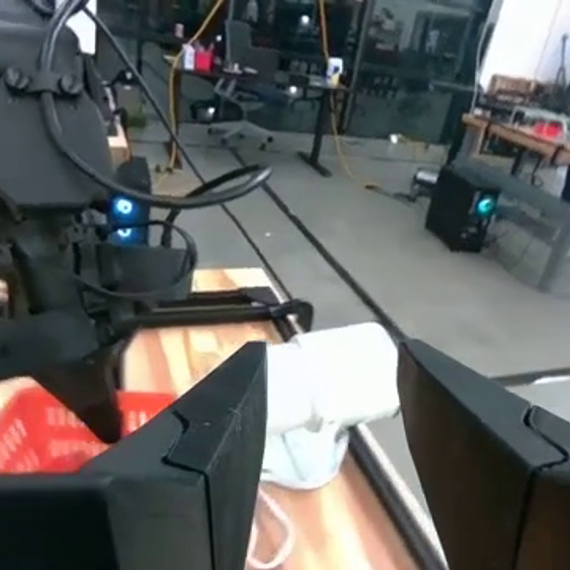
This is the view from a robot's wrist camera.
**Question:** To line the hand up with the orange basket at pixel x=35, y=440, how far left or right, and how far up or down? (in m) Digits only. Positive means right and up.
**Answer:** -0.187, -0.167

**Question:** What's the remaining forward stroke to the orange basket at pixel x=35, y=440? (in m) Digits only.
**Answer:** 0.192

